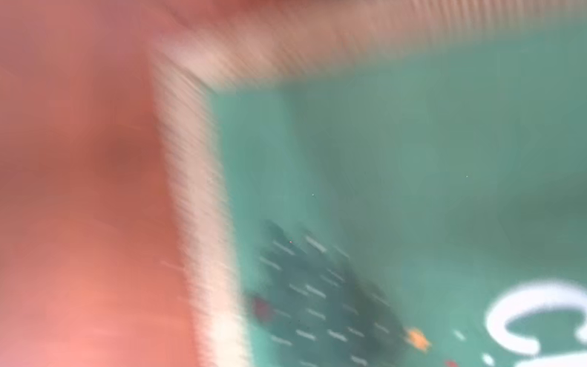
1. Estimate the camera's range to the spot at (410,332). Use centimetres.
15.5 centimetres.
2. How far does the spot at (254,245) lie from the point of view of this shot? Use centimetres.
17.5 centimetres.
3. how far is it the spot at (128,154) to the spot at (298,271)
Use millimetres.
67 millimetres.
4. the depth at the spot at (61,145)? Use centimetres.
14.4 centimetres.
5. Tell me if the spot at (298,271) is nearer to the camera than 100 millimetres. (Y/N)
N.
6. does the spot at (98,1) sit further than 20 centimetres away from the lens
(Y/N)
N.
